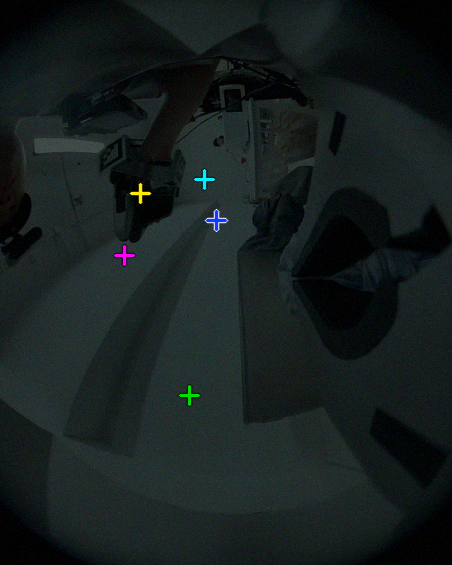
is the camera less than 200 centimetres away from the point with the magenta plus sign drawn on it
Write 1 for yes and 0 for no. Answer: 1
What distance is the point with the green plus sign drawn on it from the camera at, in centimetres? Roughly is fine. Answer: 36 centimetres
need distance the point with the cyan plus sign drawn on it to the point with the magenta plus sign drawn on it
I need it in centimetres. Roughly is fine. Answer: 395 centimetres
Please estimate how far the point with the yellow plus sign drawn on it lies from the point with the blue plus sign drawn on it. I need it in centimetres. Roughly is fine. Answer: 209 centimetres
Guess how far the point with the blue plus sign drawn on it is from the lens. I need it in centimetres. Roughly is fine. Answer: 213 centimetres
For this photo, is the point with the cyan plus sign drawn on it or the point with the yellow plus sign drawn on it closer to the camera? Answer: the point with the yellow plus sign drawn on it
